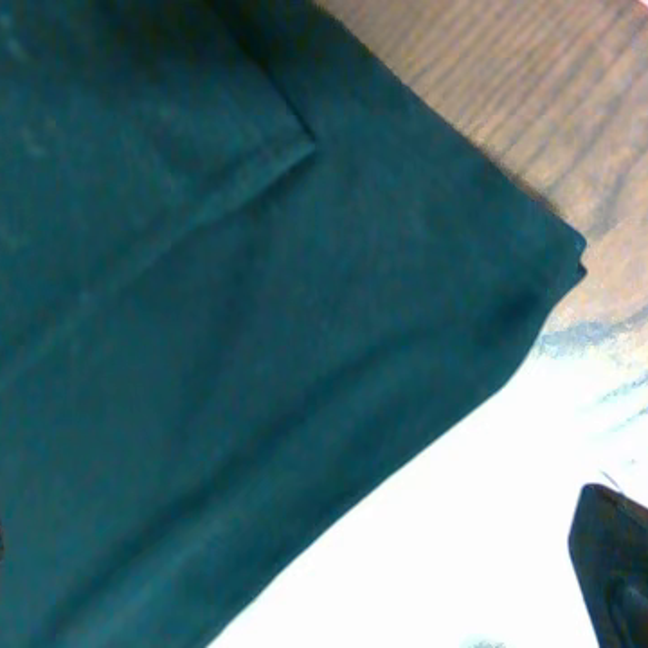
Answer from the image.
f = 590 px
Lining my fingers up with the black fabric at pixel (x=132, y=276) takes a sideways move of 6.4cm to the left.
